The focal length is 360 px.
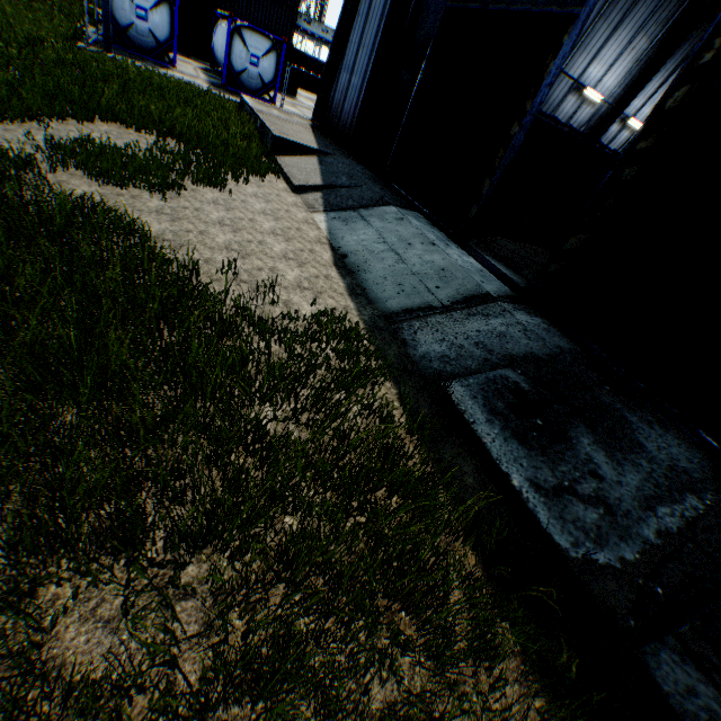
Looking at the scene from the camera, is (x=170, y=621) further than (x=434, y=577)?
No

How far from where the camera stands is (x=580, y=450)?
169 inches

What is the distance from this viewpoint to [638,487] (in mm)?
4004

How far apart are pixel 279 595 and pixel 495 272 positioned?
732 centimetres

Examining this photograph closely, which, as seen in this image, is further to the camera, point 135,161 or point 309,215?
point 309,215

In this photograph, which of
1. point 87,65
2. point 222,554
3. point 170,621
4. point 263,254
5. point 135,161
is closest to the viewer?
point 170,621

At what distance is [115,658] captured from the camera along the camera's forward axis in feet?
6.47

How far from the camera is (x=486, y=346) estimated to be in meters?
5.68

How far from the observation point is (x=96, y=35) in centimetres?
1780

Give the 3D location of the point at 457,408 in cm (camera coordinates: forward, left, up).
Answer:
(451, -122, -60)

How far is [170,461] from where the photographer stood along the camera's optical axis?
2.92 m

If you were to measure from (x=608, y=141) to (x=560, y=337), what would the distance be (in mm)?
24779

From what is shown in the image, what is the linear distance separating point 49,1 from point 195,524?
99.5ft

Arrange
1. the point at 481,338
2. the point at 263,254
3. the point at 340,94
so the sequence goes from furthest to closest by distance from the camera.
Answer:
the point at 340,94 > the point at 263,254 > the point at 481,338

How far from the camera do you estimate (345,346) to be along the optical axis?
4.86 meters

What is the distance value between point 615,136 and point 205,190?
87.5 feet

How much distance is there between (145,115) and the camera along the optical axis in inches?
348

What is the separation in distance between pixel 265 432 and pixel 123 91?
1291 centimetres

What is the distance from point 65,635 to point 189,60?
31.8 meters

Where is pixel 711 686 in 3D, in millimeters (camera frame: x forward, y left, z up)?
(2443, -2378, -2210)

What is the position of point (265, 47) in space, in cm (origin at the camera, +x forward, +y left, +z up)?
(1919, 507, 1664)

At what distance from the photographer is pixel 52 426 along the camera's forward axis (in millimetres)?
2805

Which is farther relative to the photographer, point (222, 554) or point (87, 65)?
point (87, 65)
